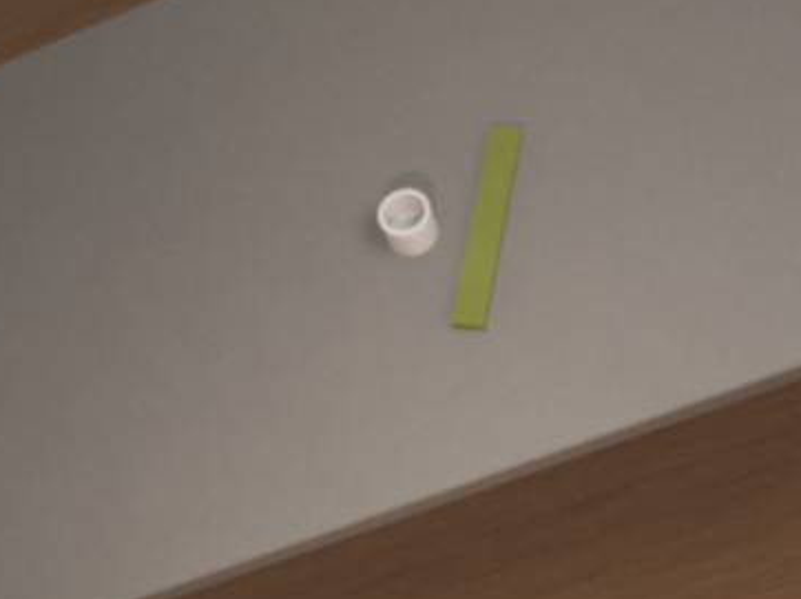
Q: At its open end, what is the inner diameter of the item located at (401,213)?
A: 3.7 cm
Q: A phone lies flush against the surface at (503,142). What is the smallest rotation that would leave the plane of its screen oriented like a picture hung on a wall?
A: 90°
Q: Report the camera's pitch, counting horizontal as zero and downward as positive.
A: 60°
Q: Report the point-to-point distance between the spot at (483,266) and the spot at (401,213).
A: 9.6 cm
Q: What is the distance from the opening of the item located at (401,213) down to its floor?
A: 3.0 cm
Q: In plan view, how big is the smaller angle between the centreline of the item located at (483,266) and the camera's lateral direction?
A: 79°
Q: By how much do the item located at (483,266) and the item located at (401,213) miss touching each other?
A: 3.1 cm
